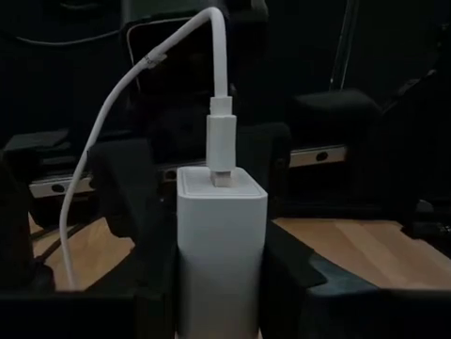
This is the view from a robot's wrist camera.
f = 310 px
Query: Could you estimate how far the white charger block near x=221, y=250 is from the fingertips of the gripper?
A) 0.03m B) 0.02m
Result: A)
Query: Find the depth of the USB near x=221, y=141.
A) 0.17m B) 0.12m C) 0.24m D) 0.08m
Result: D)
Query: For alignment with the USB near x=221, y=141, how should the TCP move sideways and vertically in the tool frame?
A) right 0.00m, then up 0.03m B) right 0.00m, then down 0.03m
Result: A)
